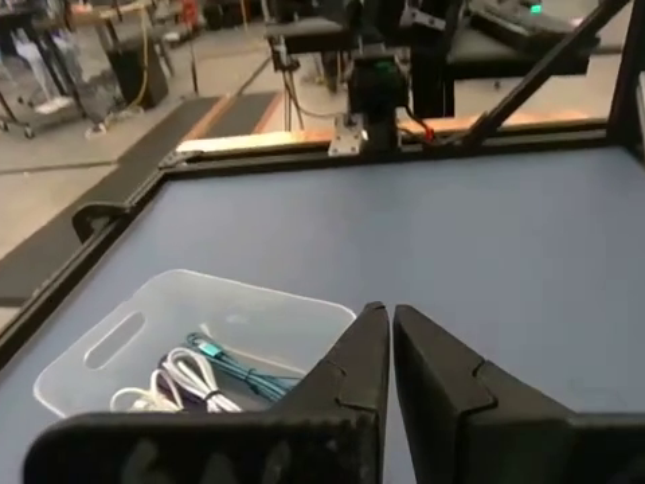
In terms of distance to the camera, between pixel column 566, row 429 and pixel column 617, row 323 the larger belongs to pixel column 617, row 323.
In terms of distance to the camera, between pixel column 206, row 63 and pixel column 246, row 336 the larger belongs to pixel column 206, row 63.
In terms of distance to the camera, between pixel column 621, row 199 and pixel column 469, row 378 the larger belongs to pixel column 621, row 199.
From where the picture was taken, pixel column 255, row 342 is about 43.7 cm away.
